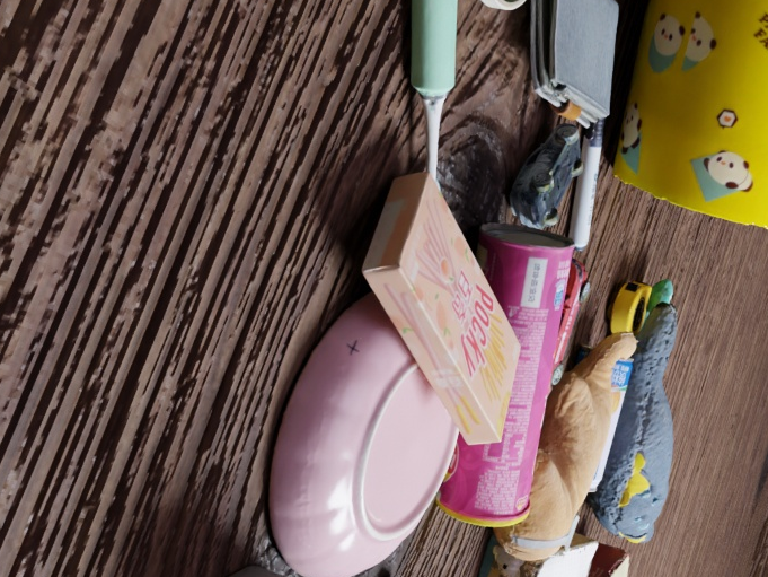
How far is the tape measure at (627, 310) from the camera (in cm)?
106.0
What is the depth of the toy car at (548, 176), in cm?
77.9
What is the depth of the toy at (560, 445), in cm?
90.7
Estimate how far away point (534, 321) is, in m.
0.718
